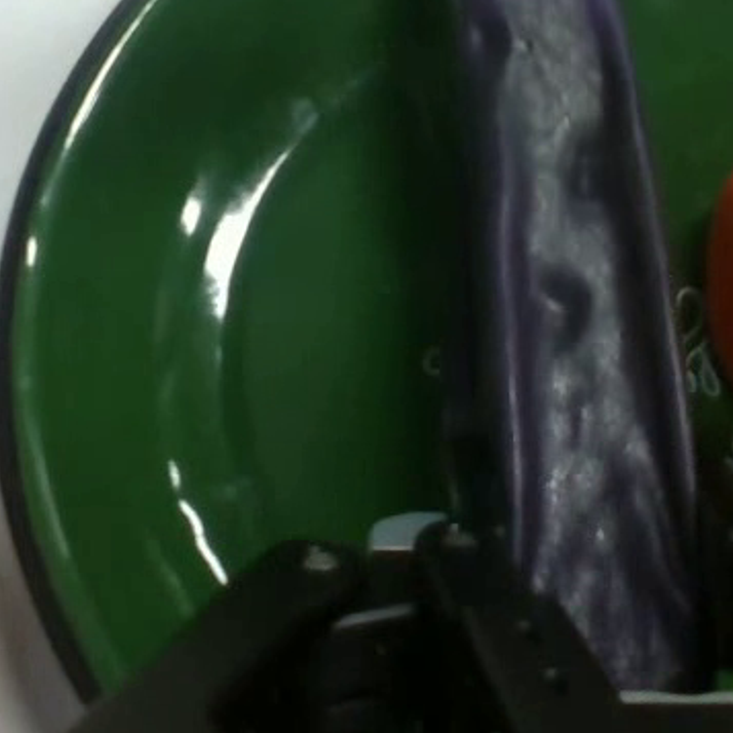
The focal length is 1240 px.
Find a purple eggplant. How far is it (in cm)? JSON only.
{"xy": [582, 415], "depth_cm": 16.8}
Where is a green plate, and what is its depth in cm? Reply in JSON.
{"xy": [230, 286], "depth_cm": 23.6}
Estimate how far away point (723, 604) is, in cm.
15.0
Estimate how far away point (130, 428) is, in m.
0.215
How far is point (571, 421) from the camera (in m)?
0.167
